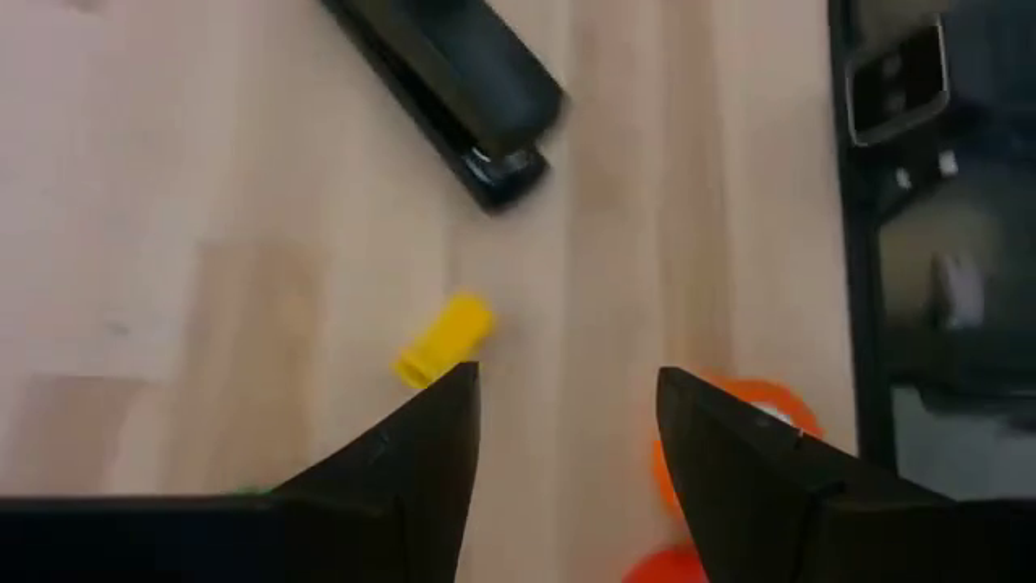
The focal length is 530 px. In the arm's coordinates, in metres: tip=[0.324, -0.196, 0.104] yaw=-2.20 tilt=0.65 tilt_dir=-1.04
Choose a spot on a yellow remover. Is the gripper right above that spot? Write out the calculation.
Yellow remover: pixel (441, 339)
Where the gripper would land: (482, 404)
Error right in the picture ≈ -0.018 m
Error up in the picture ≈ 0.021 m
Picture right, in the arm's axes = (cos(yaw), sin(yaw)) = (cos(-2.20), sin(-2.20)) = (-0.589, -0.808)
Picture up, in the arm's axes = (-sin(yaw), cos(yaw)) = (0.808, -0.589)
Move = error right × picture right + error up × picture up = -0.018 × (-0.589, -0.808) + 0.021 × (0.808, -0.589) = (0.028, 0.002) m
Goal = tip + move = (0.324, -0.196) + (0.028, 0.002) = (0.352, -0.194) m
Length of the move = √(0.028² + 0.002²) = 0.028 m
Lined up (within 0.02 m)? 0.028 ≥ 0.02, so no
